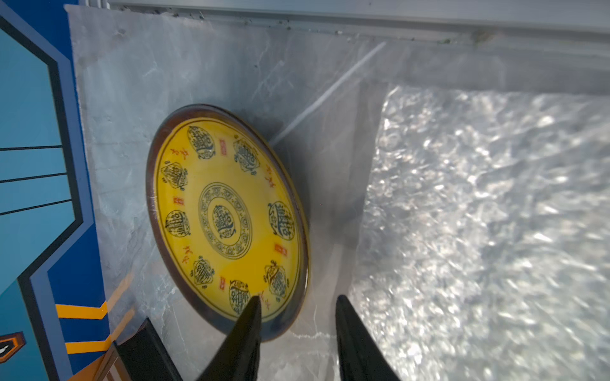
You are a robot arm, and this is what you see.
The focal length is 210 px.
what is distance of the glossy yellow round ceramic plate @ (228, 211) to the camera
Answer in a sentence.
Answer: The estimated depth of the glossy yellow round ceramic plate @ (228, 211) from the camera is 15.0 cm.
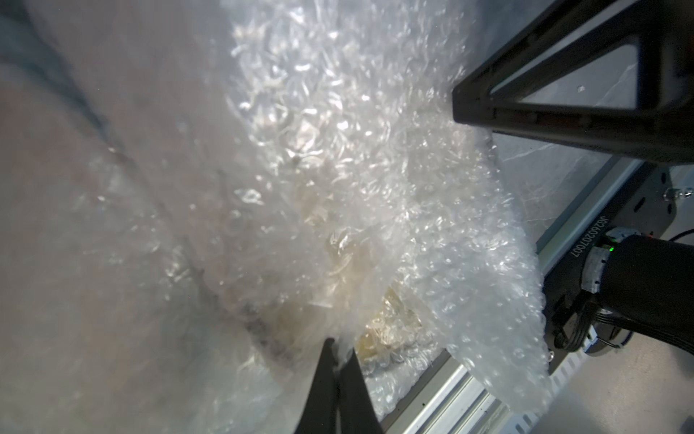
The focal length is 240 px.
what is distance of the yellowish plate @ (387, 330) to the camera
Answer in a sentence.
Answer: The estimated depth of the yellowish plate @ (387, 330) from the camera is 14.7 cm.
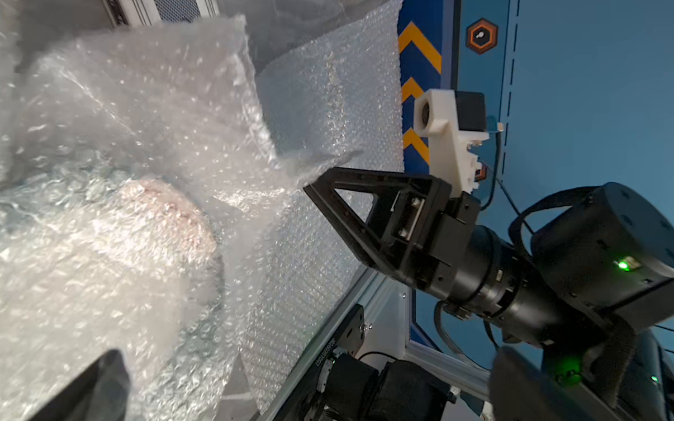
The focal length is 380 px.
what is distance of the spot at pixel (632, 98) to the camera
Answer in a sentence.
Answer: The estimated depth of the spot at pixel (632, 98) from the camera is 48.2 cm.
